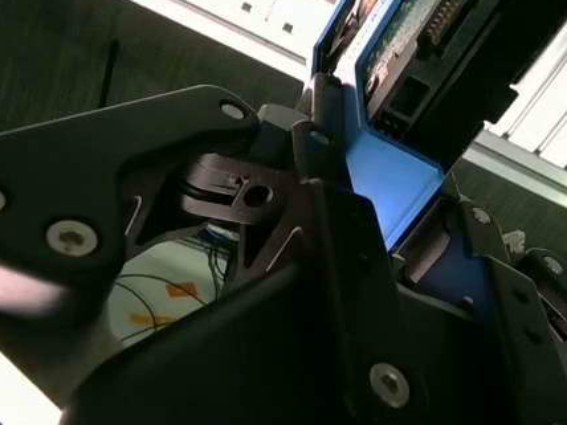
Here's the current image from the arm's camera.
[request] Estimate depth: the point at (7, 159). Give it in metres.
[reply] ~0.077m
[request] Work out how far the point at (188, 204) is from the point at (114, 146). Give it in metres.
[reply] ~0.028m
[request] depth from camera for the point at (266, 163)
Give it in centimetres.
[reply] ~11.5cm
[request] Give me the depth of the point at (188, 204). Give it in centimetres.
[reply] ~11.3cm
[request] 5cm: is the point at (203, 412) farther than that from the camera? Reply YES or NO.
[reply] YES
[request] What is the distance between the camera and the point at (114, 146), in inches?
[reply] ~3.5in
